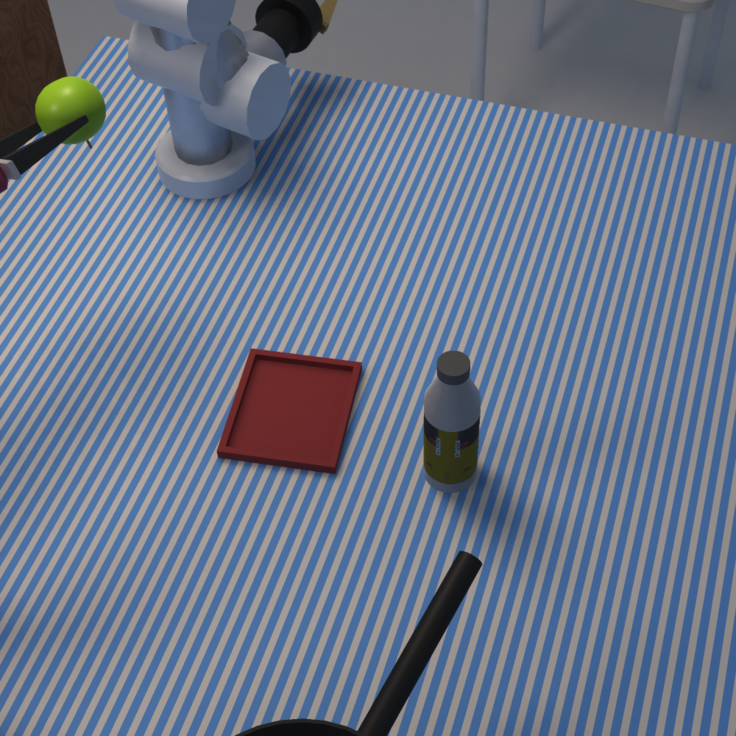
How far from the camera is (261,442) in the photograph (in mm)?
1260

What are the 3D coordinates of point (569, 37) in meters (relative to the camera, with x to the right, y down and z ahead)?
(0.452, -0.743, 2.783)

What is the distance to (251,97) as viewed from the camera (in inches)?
54.65

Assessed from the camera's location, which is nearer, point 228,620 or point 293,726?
point 293,726

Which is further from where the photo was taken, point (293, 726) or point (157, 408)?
point (157, 408)

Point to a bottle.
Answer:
(451, 425)

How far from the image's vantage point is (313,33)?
1521mm

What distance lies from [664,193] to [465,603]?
1.998 ft

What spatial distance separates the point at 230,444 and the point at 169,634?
21.6 cm

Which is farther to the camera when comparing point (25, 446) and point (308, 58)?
point (308, 58)

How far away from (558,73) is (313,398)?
1629 millimetres

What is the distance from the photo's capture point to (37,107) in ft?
3.80

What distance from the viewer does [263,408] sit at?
1288 millimetres

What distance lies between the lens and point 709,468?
122.6 cm

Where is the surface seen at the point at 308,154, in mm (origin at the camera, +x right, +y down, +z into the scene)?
(-75, -268, 1551)

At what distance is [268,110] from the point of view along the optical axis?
1.43m

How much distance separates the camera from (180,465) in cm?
124.8

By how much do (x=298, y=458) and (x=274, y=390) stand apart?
0.10 meters
